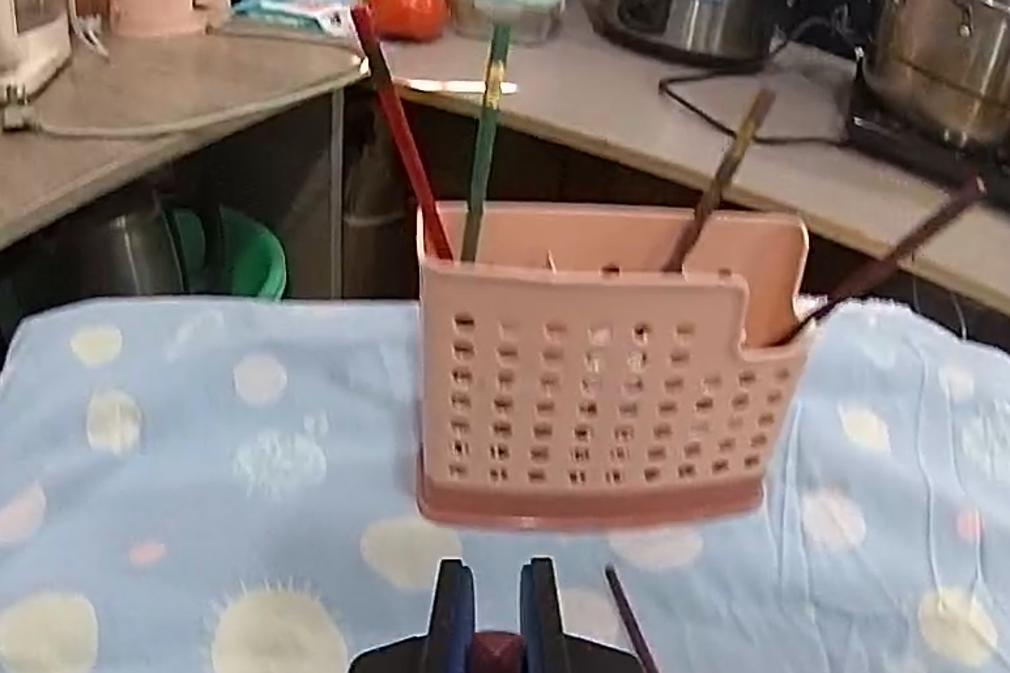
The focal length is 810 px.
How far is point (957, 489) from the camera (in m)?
0.430
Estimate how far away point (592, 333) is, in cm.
33.8
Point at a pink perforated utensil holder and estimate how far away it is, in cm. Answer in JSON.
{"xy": [592, 388], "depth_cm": 35.5}
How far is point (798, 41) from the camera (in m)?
1.159
